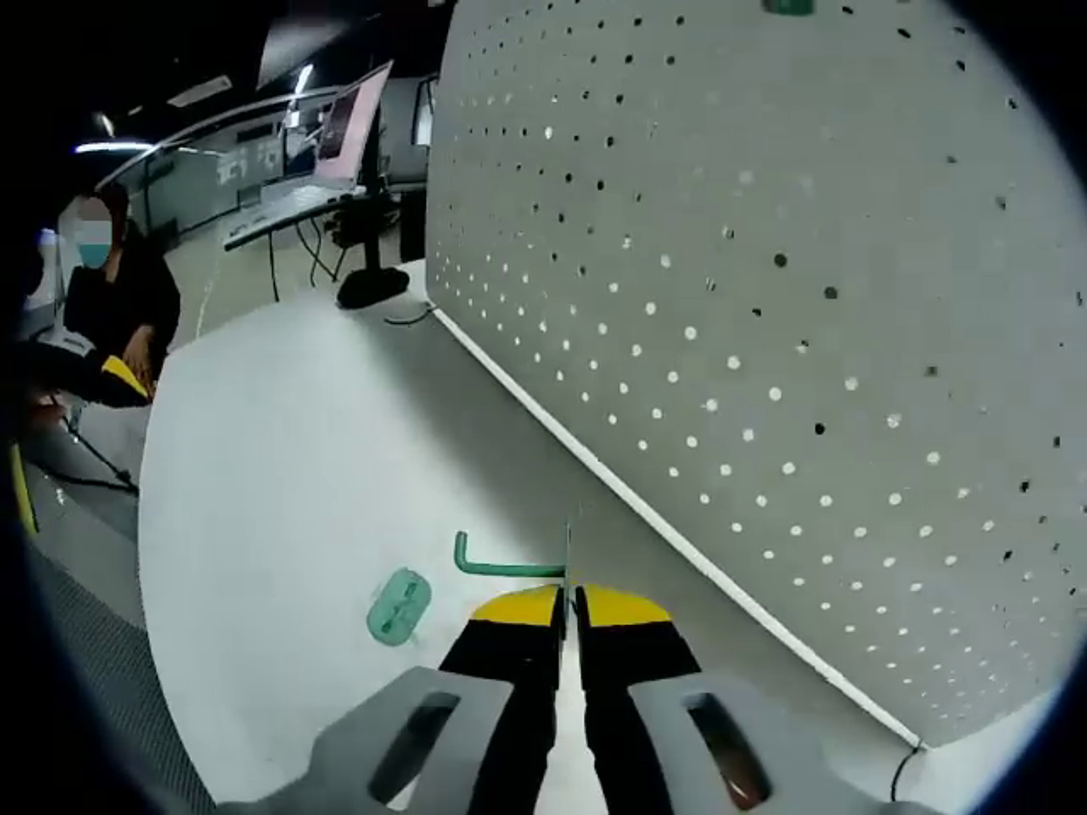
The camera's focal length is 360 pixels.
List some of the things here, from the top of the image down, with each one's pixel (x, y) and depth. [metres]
- black monitor stand: [372, 284], 0.393 m
- green plastic part: [394, 615], 0.153 m

